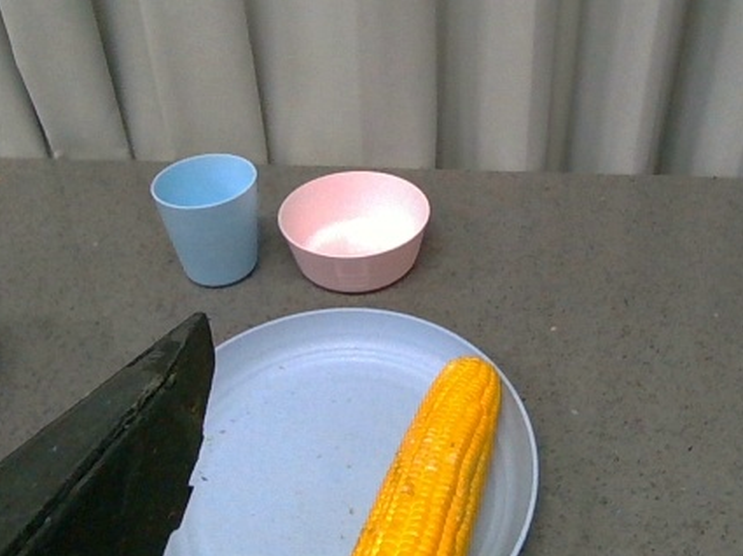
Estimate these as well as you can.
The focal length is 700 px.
The alignment correction needed for the yellow corn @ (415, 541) in the gripper's own frame is 15mm to the left and 232mm down.
The forward offset of the yellow corn from the gripper's fingertips along the tool axis is 113mm.
